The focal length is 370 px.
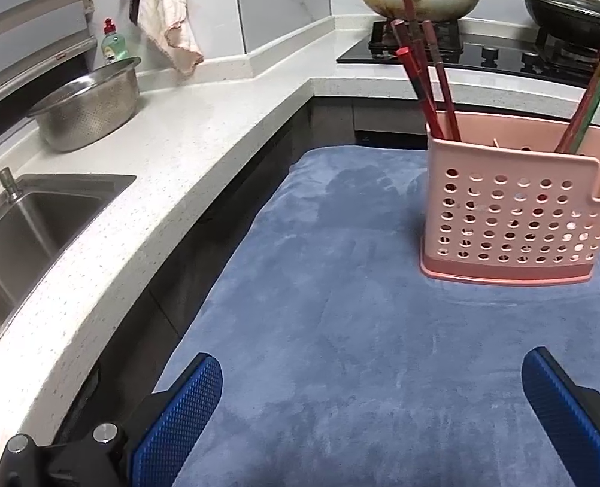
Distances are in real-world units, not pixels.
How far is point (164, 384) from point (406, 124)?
616 millimetres

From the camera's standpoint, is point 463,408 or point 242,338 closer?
point 463,408

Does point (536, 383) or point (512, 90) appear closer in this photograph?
point (536, 383)

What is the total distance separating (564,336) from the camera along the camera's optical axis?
25.3cm

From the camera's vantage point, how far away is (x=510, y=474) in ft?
0.619

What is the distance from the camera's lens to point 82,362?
0.279 m

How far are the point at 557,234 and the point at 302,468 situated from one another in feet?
0.920

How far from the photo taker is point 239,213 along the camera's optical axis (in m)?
0.531

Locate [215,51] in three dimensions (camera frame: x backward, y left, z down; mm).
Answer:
(-712, 200, -412)

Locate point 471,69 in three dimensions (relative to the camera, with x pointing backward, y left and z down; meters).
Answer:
(-0.629, -0.334, -0.359)

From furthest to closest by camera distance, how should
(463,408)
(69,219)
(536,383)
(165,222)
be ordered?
(69,219)
(165,222)
(463,408)
(536,383)

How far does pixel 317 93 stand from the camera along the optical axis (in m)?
0.689

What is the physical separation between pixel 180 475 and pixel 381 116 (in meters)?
0.673

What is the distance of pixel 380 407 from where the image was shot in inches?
10.00

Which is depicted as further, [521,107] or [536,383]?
[521,107]

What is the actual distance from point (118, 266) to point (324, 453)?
24.8cm

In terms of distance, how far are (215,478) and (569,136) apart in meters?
0.398

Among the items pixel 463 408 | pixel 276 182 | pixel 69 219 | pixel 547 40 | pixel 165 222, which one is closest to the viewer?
pixel 463 408

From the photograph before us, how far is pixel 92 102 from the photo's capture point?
57.5 cm

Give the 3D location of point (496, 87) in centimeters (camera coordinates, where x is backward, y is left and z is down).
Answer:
(-54.8, -34.0, -28.4)

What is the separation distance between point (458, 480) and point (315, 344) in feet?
0.529

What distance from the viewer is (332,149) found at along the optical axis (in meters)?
0.548

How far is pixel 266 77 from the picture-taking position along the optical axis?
2.359ft
